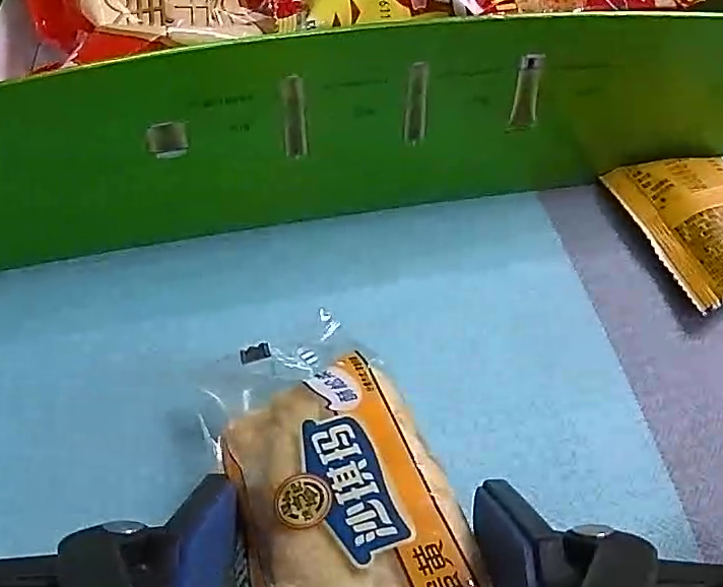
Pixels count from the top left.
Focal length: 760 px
I need the actual distance from the green box located at 351,147 to the counter located at 24,371, not the on-screen one. Answer in a sentence.

distance from the green box located at 351,147 to the counter located at 24,371 is roughly 118 mm

Work out how far pixel 5,137 is from pixel 209,130. Answer in a sentence.

The vector from pixel 5,137 to pixel 209,130 has a length of 60 mm.

Give me the depth of the green box located at 351,147. Answer in a sentence.

From the look of it, the green box located at 351,147 is 229 mm from the camera.

Can you tell how much farther the camera is from pixel 633,425 than from pixel 212,483? Answer in a sentence.

Along the optical axis, pixel 633,425 is offset behind pixel 212,483 by 57 mm.

Checking: how far is the counter located at 24,371 from my camera right now? Answer in a sentence.

The photo places the counter located at 24,371 at a depth of 205 mm.

Quick one: depth of pixel 704,313? Answer in a sentence.

The scene depth at pixel 704,313 is 214 mm.

distance from camera to pixel 498,27? Answer in a sentence.

From the viewpoint of this photo, pixel 498,27 is 208 mm away.

In the actual world, pixel 633,425 is how far from pixel 212,483? Answer in a sentence.

The real-world distance between pixel 633,425 and pixel 212,483 is approximately 116 mm.

